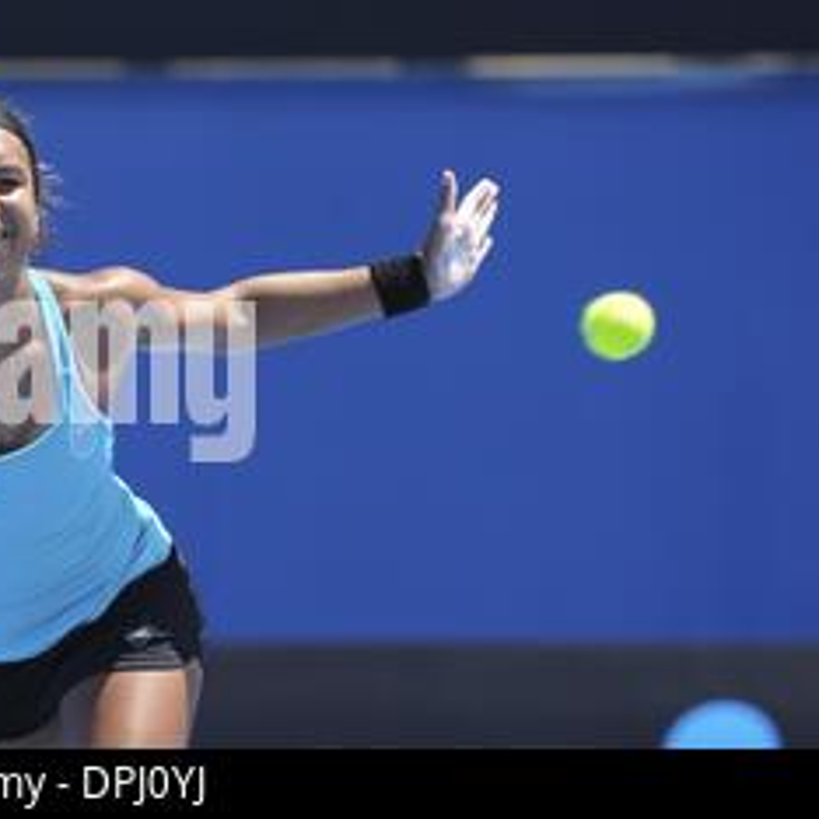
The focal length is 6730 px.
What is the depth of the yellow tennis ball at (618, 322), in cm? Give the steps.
Opposite edges: (578, 326), (657, 326)
True span ~ 16.3 cm
Span in pixels = 657 - 578 = 79 px
Distance from the camera = focal length * true span / span in pixels = 6730 * 16.3 / 79 = 1388.6 cm
